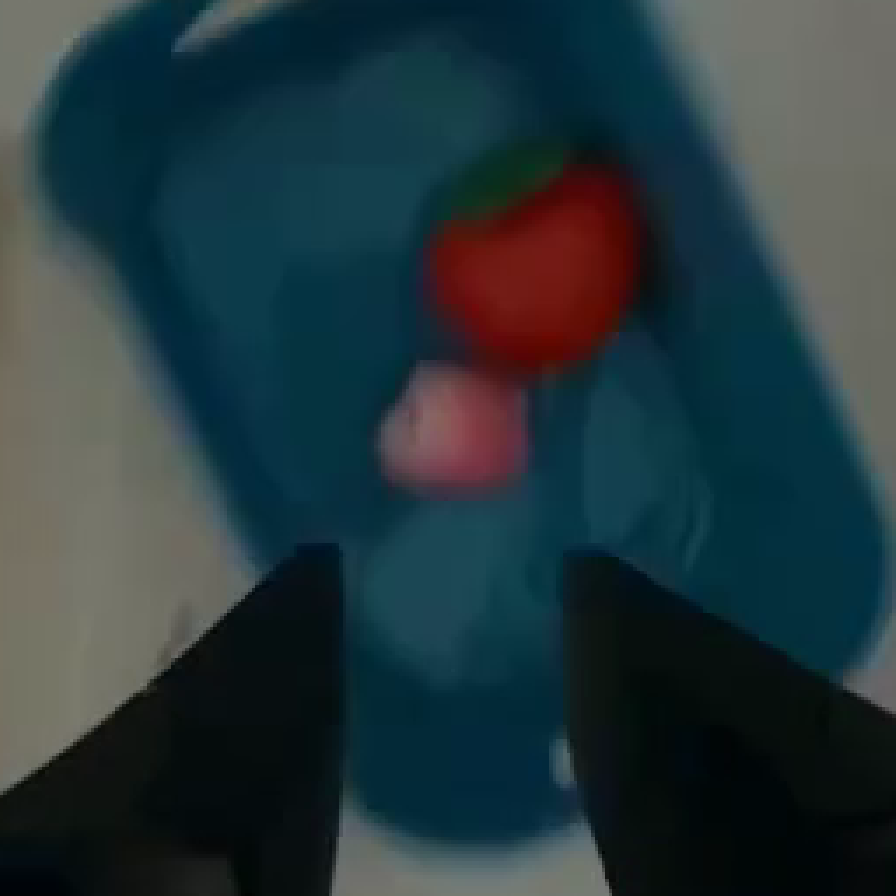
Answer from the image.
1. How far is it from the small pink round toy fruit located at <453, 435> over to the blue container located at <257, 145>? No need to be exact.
Around 0.07 m, point to point.
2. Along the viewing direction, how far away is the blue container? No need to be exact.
The blue container sits about 0.24 m away.
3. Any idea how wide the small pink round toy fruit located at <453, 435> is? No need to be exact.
0.03 m wide.
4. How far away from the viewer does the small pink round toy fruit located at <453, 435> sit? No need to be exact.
Somewhere near 0.22 m.
